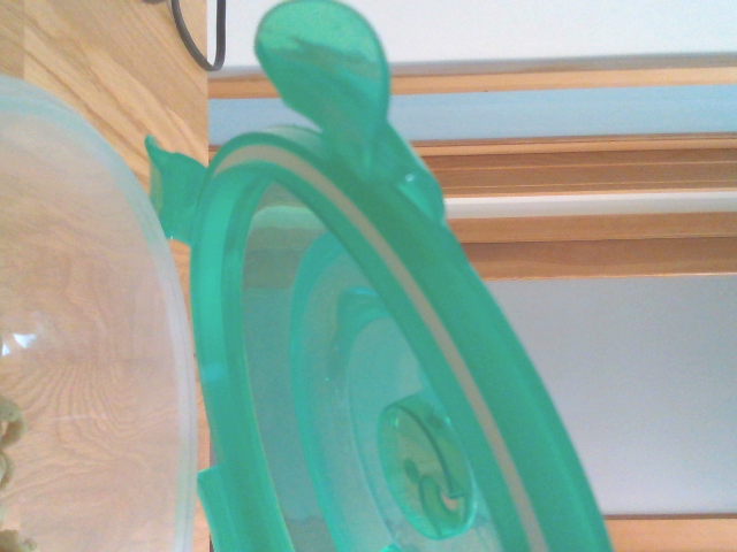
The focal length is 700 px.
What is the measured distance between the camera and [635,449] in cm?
198.7

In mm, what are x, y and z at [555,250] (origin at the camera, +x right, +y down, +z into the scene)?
(562, -59, 2124)

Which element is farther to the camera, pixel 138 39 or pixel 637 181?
pixel 637 181

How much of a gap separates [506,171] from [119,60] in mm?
1726

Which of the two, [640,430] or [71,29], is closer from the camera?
[71,29]

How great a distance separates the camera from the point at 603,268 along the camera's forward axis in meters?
2.081

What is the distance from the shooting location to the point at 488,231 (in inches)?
85.22

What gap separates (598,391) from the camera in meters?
2.029

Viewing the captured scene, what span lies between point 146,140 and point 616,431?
73.40 inches

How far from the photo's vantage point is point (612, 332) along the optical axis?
205.1cm

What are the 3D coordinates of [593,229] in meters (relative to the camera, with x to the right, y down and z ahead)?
(0.666, -0.120, 2.094)

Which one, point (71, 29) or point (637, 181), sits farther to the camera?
point (637, 181)

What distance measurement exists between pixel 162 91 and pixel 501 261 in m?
1.771

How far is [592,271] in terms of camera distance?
2.086m

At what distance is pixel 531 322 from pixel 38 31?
75.30 inches

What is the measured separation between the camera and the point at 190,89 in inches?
20.64

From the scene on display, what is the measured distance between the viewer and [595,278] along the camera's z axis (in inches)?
82.19

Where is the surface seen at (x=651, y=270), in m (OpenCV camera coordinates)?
(0.816, 0.004, 2.046)

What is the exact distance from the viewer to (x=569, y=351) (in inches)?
81.27

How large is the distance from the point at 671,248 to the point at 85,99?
1988 millimetres

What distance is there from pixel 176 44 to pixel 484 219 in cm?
175.2
